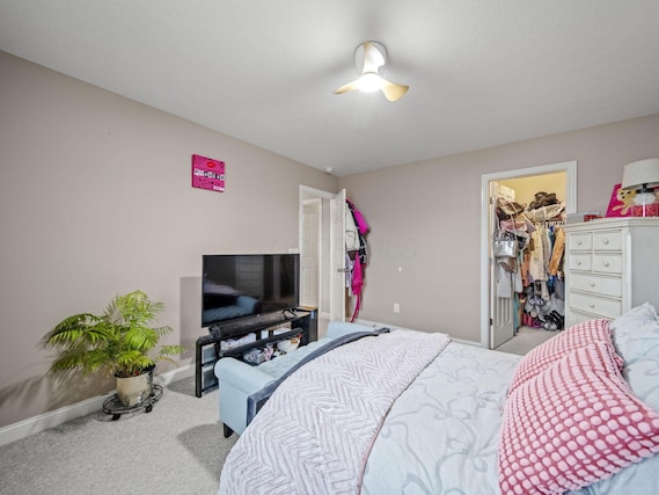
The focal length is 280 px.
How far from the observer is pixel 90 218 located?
217cm

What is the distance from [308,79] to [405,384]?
202 centimetres

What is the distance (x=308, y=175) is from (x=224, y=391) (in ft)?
9.93

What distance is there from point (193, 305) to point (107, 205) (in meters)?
1.09

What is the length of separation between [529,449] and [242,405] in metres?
1.32

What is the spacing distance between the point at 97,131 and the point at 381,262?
11.0 feet

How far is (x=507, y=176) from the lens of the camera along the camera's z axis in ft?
9.95

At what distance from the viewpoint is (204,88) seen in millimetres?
2179

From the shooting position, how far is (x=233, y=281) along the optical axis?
2.67 metres

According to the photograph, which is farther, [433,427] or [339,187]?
[339,187]

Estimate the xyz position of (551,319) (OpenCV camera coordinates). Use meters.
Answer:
(3.22, 1.04, 3.90)

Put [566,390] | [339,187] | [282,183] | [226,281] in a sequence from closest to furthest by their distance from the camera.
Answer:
[566,390], [226,281], [282,183], [339,187]

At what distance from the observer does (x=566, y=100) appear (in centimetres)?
214

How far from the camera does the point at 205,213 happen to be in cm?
285

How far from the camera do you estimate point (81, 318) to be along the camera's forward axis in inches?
78.7

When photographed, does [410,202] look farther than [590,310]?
Yes

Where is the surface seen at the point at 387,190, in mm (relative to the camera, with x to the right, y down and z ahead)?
(852, -823, 4044)

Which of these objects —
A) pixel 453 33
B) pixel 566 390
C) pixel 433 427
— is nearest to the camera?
pixel 566 390

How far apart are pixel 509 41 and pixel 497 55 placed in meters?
0.12

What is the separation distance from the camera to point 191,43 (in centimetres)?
171

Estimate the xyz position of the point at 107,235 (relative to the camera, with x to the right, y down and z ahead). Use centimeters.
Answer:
(-170, -9, 224)

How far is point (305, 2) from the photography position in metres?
1.40

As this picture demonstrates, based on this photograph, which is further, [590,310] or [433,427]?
[590,310]
